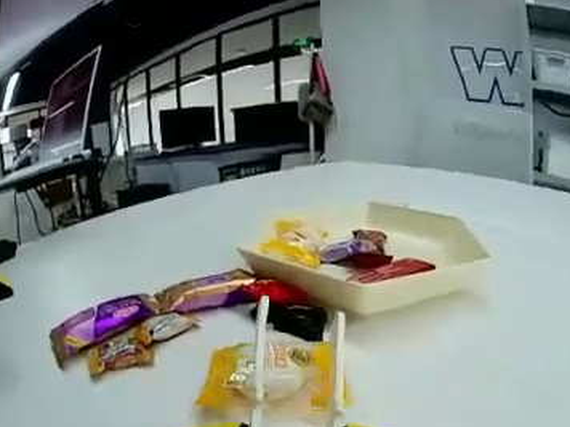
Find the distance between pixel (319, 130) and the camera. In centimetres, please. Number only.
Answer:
283.6
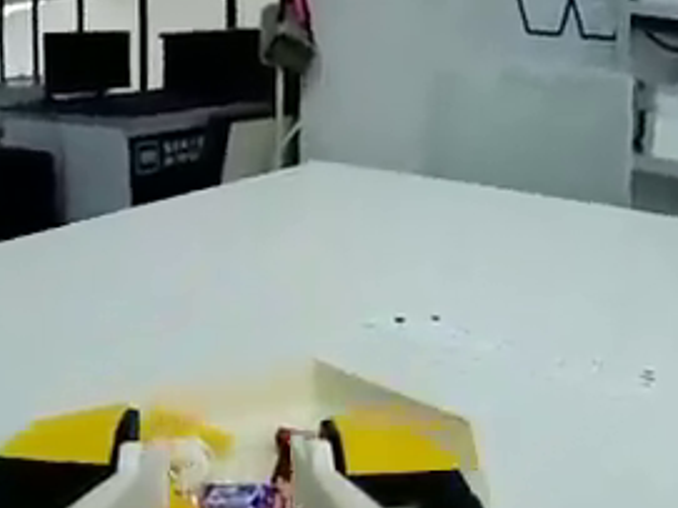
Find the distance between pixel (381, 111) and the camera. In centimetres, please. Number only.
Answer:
259.7
